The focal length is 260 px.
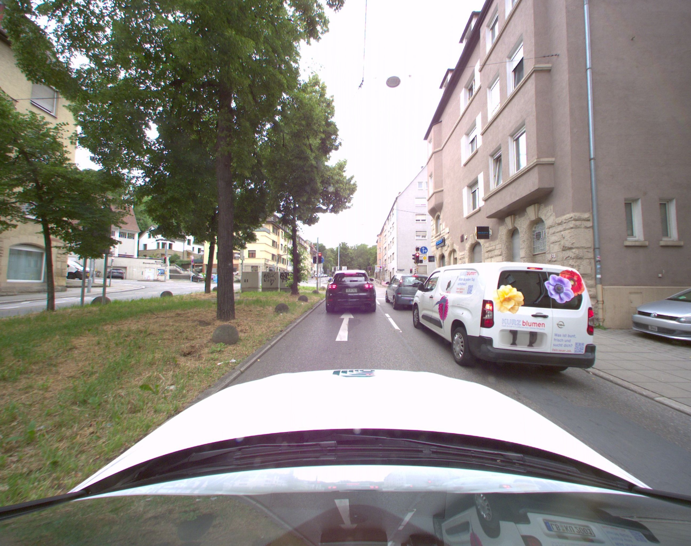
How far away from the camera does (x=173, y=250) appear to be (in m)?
65.5

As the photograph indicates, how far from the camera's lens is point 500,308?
3902 millimetres

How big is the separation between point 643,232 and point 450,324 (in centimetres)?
778

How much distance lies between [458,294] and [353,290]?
5.17 meters

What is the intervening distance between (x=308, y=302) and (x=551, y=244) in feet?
32.2

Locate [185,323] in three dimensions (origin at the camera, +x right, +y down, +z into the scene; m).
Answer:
(-3.97, 1.25, 6.26)

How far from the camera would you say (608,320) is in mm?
7497

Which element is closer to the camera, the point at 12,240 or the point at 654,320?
the point at 654,320

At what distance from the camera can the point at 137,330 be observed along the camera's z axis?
5.34 meters

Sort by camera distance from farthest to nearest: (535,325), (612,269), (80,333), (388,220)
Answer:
(388,220) > (612,269) > (80,333) > (535,325)

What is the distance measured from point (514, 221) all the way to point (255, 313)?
424 inches

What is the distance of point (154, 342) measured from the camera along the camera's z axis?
471 centimetres

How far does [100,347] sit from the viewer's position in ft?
14.3

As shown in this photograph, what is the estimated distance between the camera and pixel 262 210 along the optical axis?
8.88m

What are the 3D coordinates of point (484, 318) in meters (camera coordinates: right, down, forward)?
(2.04, 0.70, 3.94)

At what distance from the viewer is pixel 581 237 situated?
25.6ft

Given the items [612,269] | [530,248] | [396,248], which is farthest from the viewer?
[396,248]

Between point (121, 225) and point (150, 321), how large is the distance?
352 cm

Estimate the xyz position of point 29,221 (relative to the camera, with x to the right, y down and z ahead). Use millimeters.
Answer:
(-7921, -1218, 6376)

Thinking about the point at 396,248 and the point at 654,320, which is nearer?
the point at 654,320

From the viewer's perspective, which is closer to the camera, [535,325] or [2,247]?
[535,325]

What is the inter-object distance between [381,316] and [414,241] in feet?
110

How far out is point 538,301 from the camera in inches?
152
